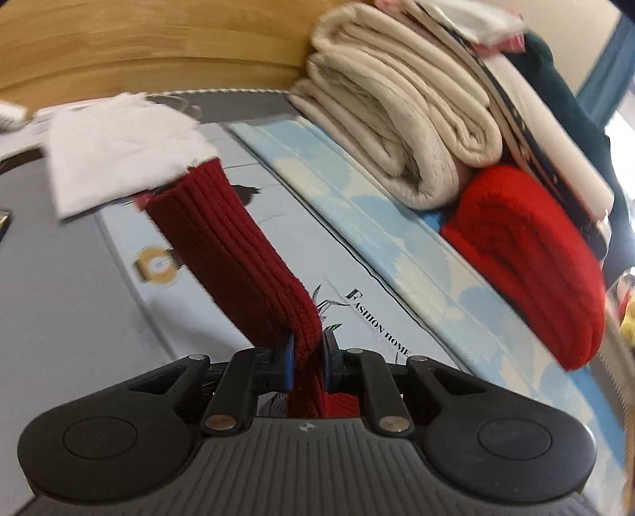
At what distance from the camera does the sheet at (x=72, y=286) appear? Reply in plain English.

About 257 millimeters.

How far is the point at (x=178, y=68) from where the picture was taken? Reply in plain English.

It's 534 millimeters away.

Is the point at (x=315, y=174) farther from the camera than the point at (x=399, y=284)? Write 1 for yes and 0 for no.

1

